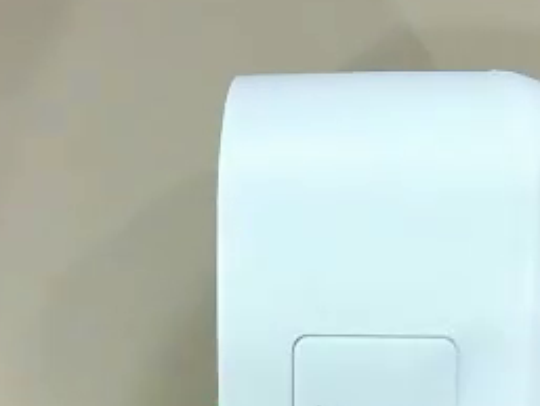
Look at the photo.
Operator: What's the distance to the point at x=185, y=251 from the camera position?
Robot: 6.7 in
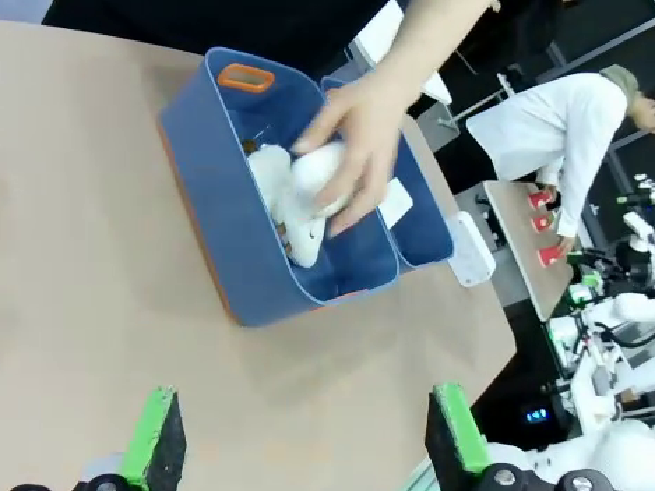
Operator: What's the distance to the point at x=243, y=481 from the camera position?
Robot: 15.6 in
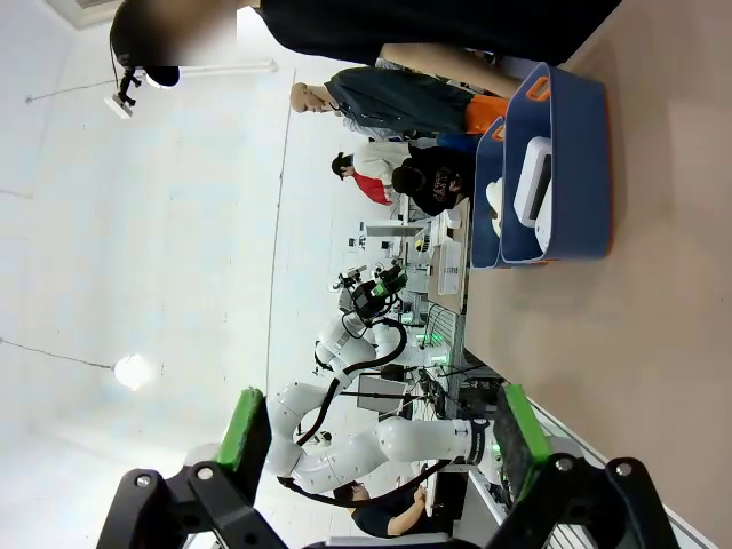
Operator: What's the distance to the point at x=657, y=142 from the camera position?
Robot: 14.4 in
